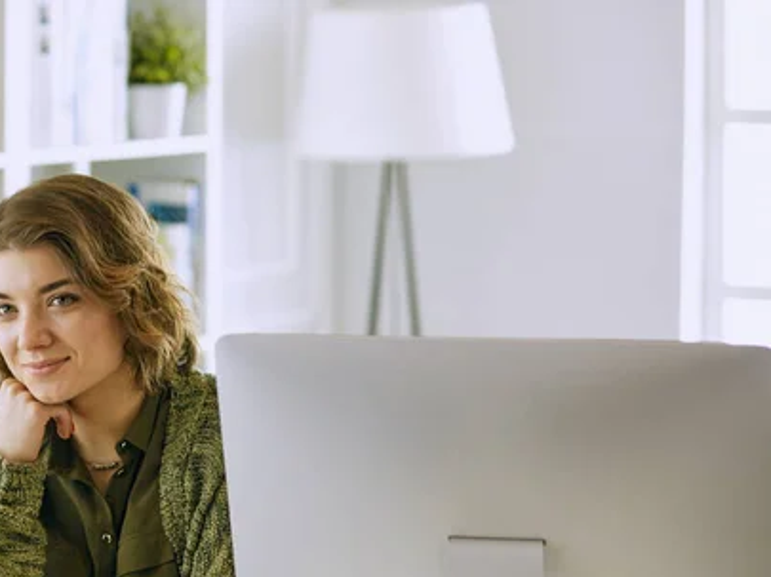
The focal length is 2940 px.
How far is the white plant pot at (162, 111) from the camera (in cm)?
462.6
